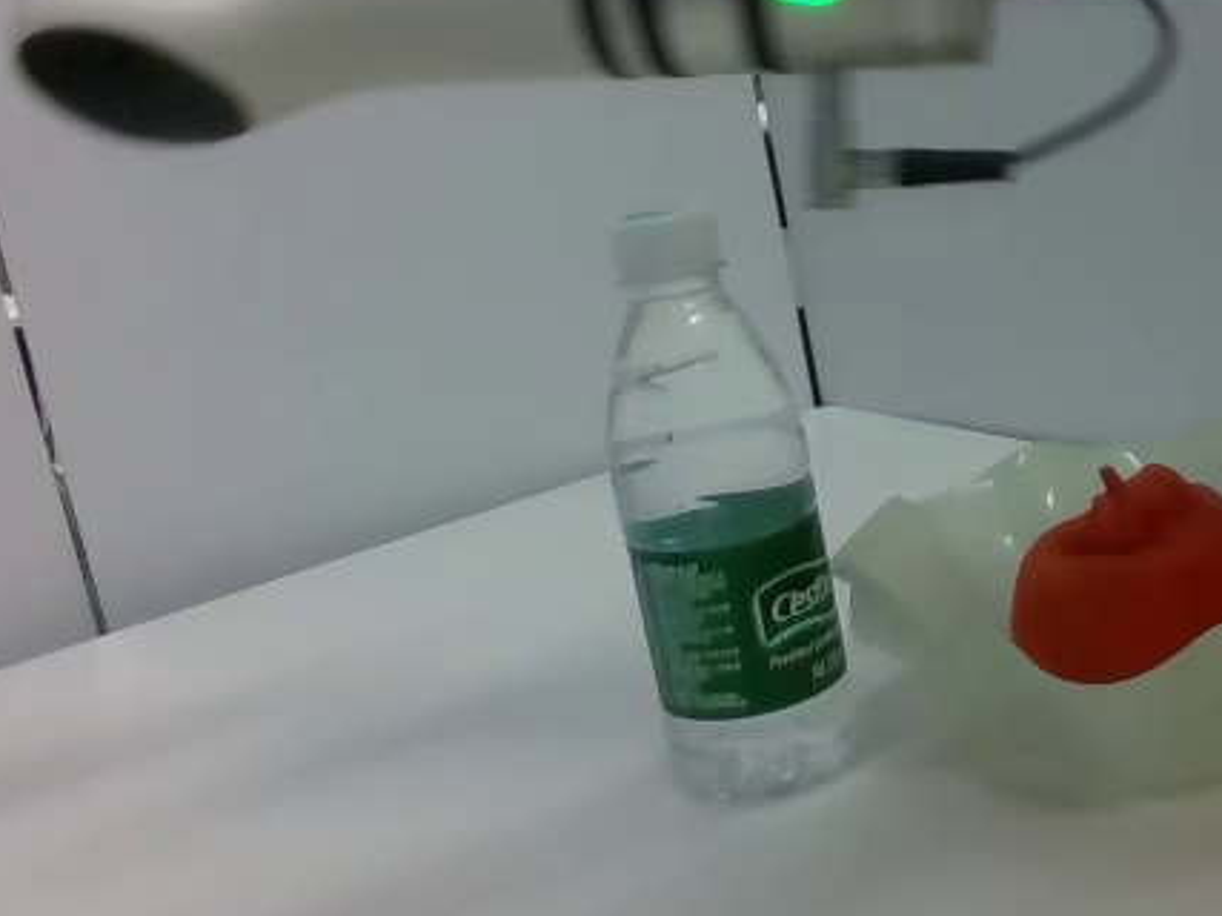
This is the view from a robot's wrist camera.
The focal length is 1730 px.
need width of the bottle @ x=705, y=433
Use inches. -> 2.3
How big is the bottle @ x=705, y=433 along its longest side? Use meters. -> 0.175
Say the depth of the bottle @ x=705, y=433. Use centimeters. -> 50.0
